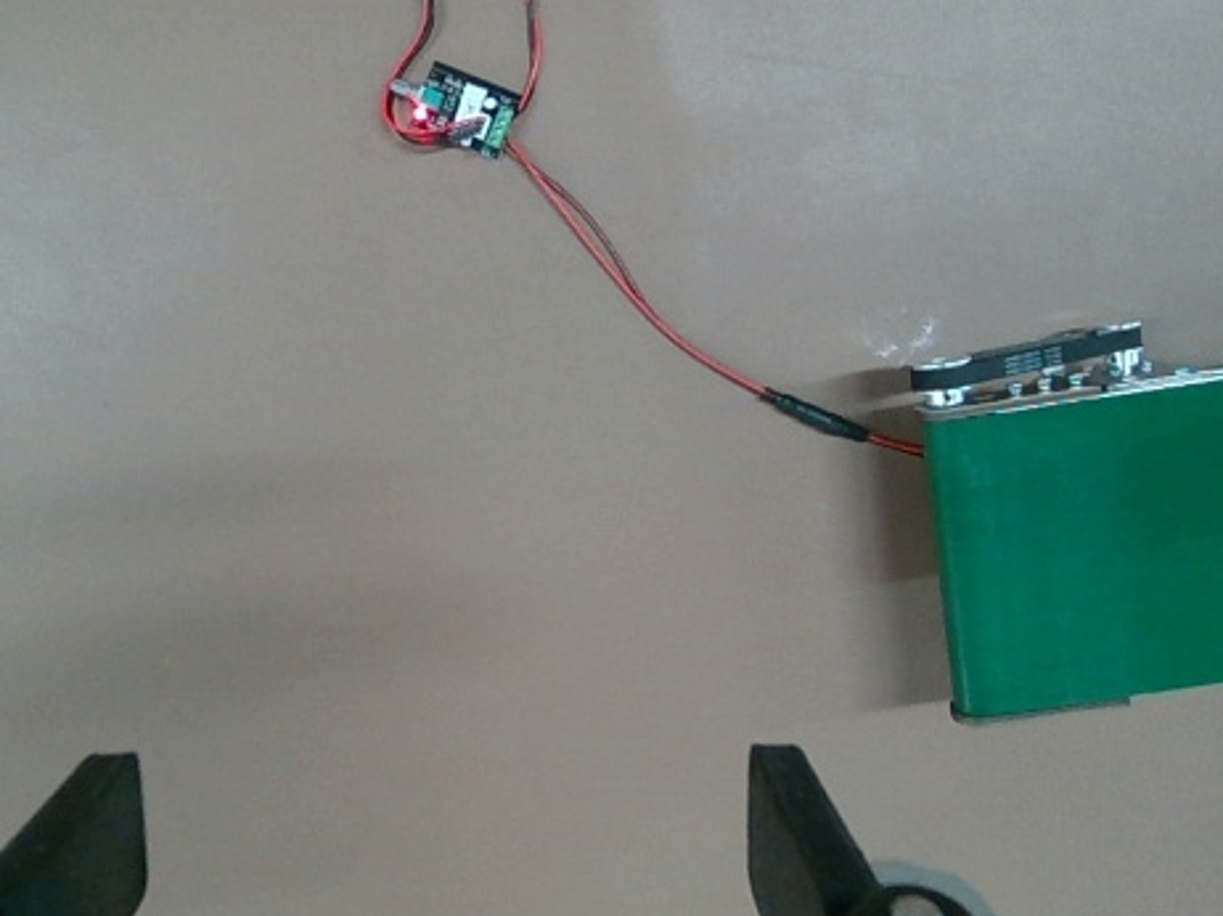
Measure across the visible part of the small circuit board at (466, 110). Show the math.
Real span ≈ 4.9 cm
Edges: (420, 92), (508, 127)
Span in the image = √((508 - 420)² + (127 - 92)²) = 95 px
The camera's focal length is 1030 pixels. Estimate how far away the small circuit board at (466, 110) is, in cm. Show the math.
Distance = focal length · real span / span in the image = 1030 · 4.9 / 95 = 53.1 cm
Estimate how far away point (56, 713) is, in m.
0.582
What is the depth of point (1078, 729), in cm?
56.8
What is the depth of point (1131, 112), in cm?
52.8
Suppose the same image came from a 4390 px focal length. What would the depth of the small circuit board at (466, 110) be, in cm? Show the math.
Distance = focal length · real span / span in the image = 4390 · 4.9 / 95 = 226.4 cm
